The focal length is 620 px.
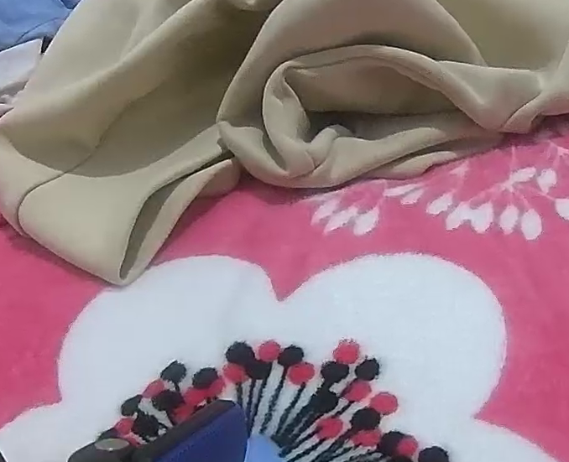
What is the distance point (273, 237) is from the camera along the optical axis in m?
0.29

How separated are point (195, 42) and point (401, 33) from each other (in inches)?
4.26

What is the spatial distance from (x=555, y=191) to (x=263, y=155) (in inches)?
5.76

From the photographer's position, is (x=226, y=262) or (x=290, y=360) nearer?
(x=290, y=360)

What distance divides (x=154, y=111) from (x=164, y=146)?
0.02 meters

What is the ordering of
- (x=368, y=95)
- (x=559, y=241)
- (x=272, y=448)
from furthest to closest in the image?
(x=368, y=95) → (x=559, y=241) → (x=272, y=448)

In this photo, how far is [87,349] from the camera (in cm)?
25.9

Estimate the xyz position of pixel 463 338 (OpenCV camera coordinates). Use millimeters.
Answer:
(67, 41, 227)

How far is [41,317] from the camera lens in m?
0.28

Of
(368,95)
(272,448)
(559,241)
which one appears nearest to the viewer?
(272,448)

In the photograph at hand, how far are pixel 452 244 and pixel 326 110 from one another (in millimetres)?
110

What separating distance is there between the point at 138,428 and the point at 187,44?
19.6cm

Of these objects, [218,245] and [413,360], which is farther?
[218,245]

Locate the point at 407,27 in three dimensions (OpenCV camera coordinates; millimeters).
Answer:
(54, -96, 280)

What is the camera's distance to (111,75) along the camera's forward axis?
0.32 m

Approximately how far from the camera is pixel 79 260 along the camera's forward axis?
0.29 metres

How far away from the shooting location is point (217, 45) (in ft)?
1.06

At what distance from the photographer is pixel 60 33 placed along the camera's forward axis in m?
0.42

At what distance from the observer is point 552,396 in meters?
0.20

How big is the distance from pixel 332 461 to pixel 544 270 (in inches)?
4.88

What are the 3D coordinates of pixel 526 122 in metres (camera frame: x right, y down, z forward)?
(0.127, -0.060, 0.313)

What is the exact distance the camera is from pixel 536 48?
1.011ft
